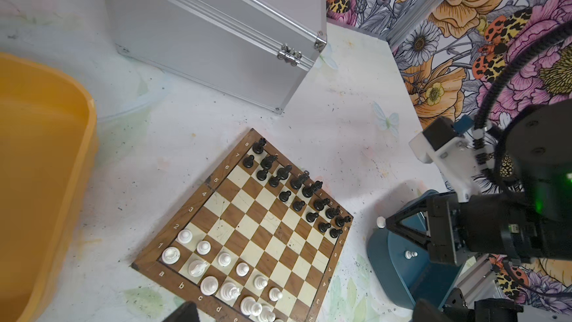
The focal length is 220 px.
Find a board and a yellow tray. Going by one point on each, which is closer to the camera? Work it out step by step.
Board: pixel (234, 214), depth ≈ 31.2 cm
Yellow tray: pixel (49, 144), depth ≈ 24.5 cm
Compare the depths: 24.5 < 31.2
Closer to the camera: yellow tray
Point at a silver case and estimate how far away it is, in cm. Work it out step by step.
Position in the image: (230, 43)
Edge pixels: (129, 56), (317, 56)
Size in the image = 317 - 129 = 188 px
Actual size ≈ 27.0 cm
Distance from the camera = focal length * actual size / size in the image = 220 * 27.0 / 188 = 31.6 cm
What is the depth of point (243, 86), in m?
0.365
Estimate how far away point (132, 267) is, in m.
0.242
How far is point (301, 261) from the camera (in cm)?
34.2
